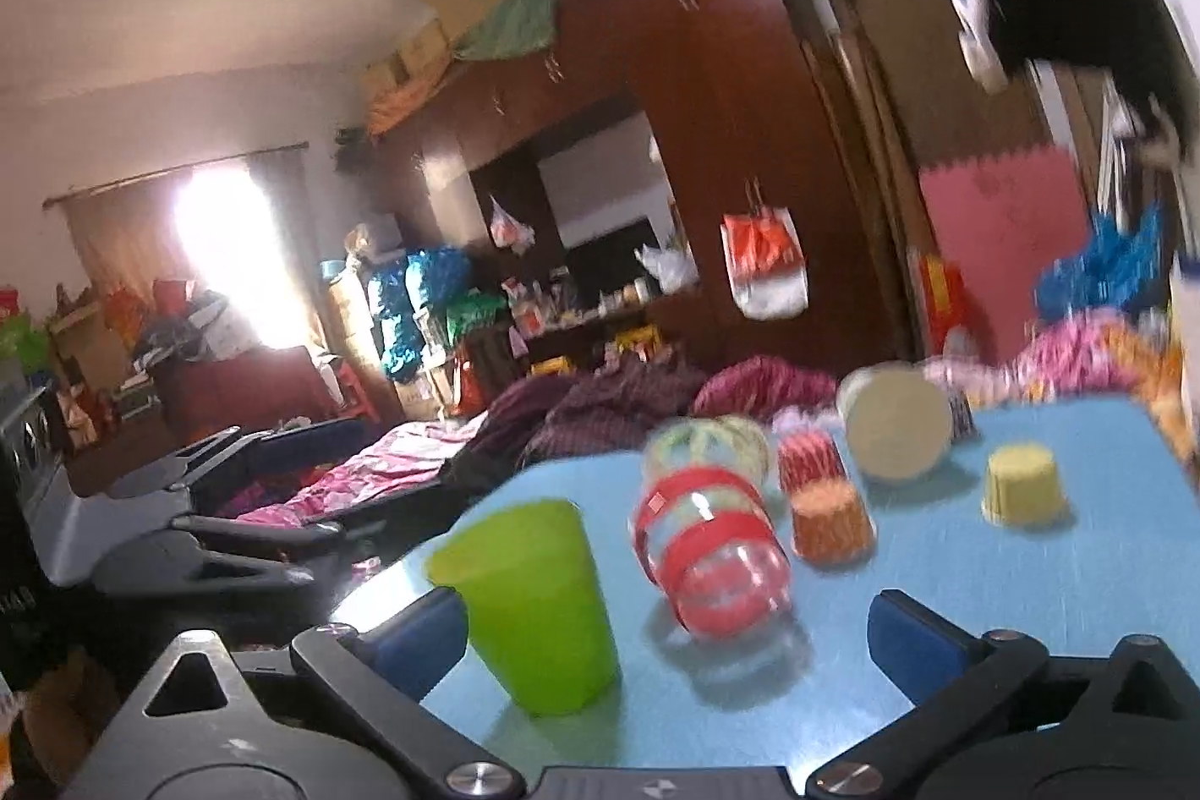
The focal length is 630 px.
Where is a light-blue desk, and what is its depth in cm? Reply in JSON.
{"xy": [1058, 625], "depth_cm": 21.7}
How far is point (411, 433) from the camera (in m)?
2.404
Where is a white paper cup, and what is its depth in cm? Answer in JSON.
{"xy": [899, 426], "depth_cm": 36.9}
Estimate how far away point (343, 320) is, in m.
3.639
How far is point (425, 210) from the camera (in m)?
3.565
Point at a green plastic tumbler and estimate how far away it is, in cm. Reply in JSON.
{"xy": [538, 600], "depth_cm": 24.6}
